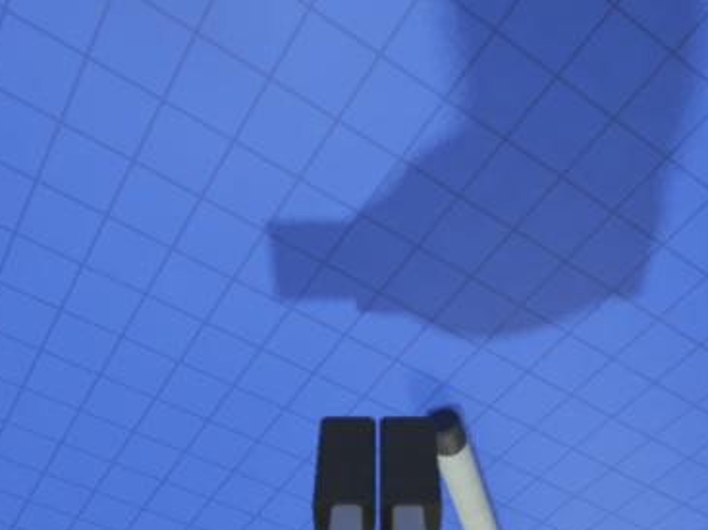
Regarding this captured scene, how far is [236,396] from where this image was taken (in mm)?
189

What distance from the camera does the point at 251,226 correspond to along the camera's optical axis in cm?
15.7

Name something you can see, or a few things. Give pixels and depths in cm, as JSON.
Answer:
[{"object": "marker", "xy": [469, 494], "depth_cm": 19.6}]

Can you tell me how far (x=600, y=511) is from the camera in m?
0.22

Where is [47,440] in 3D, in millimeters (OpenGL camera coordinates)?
(-97, -55, -201)

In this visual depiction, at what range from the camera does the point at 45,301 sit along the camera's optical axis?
0.562 ft

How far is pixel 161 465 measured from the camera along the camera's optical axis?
207 millimetres

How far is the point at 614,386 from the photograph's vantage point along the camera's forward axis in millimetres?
185

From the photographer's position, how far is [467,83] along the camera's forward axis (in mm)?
136

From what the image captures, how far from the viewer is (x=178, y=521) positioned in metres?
0.22
